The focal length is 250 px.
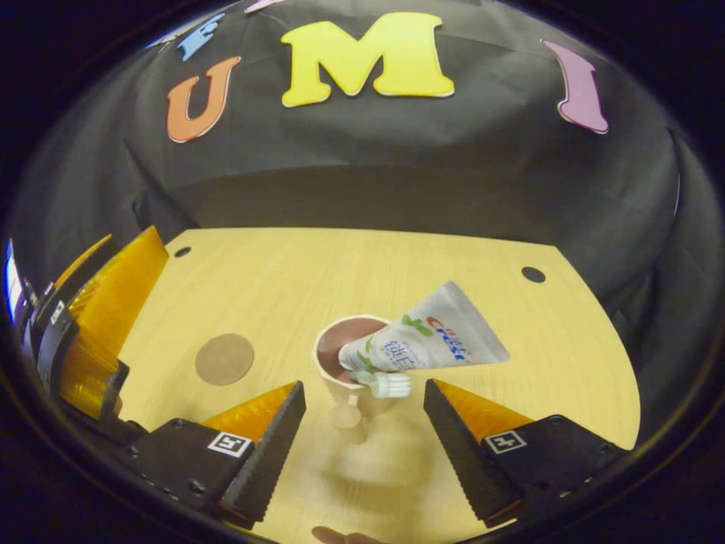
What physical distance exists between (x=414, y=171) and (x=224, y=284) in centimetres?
43.8

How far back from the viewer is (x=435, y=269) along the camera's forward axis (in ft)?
1.38

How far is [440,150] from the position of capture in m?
0.39

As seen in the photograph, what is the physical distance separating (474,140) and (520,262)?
0.29 meters

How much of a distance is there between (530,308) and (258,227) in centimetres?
64.3

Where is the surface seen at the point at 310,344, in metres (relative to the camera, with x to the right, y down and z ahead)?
(-0.067, 0.106, 0.296)

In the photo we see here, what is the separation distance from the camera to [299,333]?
12.29 inches

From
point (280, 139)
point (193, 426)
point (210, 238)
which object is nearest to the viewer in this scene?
point (193, 426)

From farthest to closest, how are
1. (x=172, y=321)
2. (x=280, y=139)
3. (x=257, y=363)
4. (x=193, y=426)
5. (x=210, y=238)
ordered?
(x=210, y=238) > (x=280, y=139) > (x=172, y=321) > (x=257, y=363) > (x=193, y=426)

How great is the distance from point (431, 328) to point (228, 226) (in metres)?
0.67

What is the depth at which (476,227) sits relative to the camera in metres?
0.49

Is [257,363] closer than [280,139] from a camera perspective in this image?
Yes

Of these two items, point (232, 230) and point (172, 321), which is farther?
point (232, 230)

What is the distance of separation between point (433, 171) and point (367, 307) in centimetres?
31.8

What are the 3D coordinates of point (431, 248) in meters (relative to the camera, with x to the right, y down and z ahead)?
(0.140, -0.055, 0.479)

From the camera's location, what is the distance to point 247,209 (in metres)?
0.55

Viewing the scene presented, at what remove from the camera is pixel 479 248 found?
0.47 meters

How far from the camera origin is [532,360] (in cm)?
24.4

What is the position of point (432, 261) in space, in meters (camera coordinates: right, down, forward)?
(0.130, -0.022, 0.439)

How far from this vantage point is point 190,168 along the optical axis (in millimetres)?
482

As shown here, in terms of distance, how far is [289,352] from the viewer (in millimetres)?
286

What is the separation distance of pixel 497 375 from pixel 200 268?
0.59 metres

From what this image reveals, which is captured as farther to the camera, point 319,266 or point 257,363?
point 319,266
